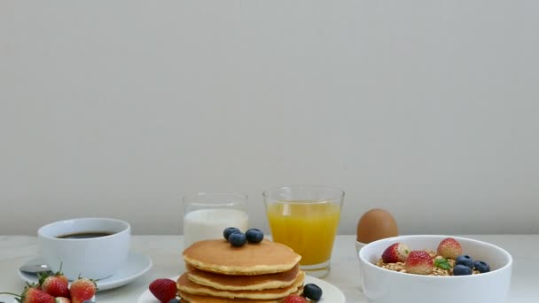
What is the distance between the camera and the glass of milk near (x=213, y=214)?
A. 2.43 meters
B. 0.62 meters
C. 4.83 meters
D. 1.23 meters
Answer: D
For this image, determine the depth of the metal spoon near (x=35, y=268).
A. 0.71 meters
B. 0.43 meters
C. 1.17 meters
Answer: C
So how far is the metal spoon near (x=35, y=268) from the white coffee cup near (x=85, y=246)?
A. 0.04 meters
B. 0.08 meters
C. 0.03 meters
D. 0.05 meters
Answer: B
What is the distance between the camera and the white coffee cup near (x=85, y=246)?
A. 2.05 meters
B. 1.13 meters
C. 3.73 meters
Answer: B
Distance from the brown egg near (x=376, y=226) to the glass of orange juice near (x=306, y=222)?
A. 0.14 meters
B. 0.08 meters
Answer: B
Camera distance of the white saucer near (x=114, y=280)?
A. 0.71 meters
B. 1.14 meters
C. 0.44 meters
Answer: B
